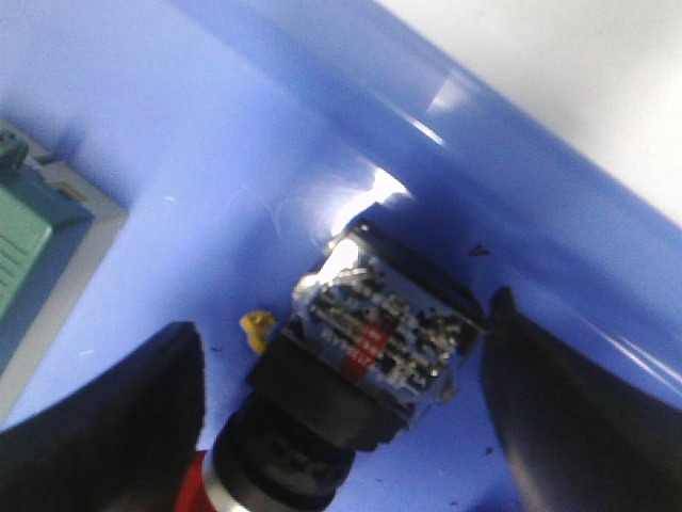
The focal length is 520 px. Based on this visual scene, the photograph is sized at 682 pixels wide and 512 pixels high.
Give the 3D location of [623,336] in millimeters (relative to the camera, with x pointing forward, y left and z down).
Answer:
(124, -66, 24)

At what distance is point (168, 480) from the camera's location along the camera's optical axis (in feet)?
0.337

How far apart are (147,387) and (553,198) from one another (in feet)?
0.280

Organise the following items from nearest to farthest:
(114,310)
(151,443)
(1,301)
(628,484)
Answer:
1. (628,484)
2. (151,443)
3. (1,301)
4. (114,310)

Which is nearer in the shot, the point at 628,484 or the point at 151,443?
the point at 628,484

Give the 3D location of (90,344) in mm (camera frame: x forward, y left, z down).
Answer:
(151, 72, 32)

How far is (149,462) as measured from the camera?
0.094 metres

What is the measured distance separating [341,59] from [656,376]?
10.4 cm

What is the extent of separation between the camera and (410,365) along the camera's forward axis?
103mm

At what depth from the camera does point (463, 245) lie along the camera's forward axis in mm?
128

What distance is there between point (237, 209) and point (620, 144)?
9.5 cm

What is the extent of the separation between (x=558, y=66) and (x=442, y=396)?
3.13 inches

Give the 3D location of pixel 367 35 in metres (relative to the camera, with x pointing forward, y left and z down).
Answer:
(0.108, -0.005, -0.040)

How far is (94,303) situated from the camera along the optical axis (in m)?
0.149

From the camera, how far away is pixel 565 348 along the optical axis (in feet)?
0.311

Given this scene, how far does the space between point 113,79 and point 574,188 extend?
0.115 m

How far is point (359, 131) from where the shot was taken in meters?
0.124

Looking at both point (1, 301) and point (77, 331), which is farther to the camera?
point (77, 331)

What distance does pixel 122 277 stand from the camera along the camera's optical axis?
0.146m

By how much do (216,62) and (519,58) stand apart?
0.074 meters

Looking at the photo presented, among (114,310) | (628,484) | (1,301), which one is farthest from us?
(114,310)

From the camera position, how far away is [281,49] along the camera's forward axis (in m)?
0.118

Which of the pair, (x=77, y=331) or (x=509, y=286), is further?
(x=77, y=331)
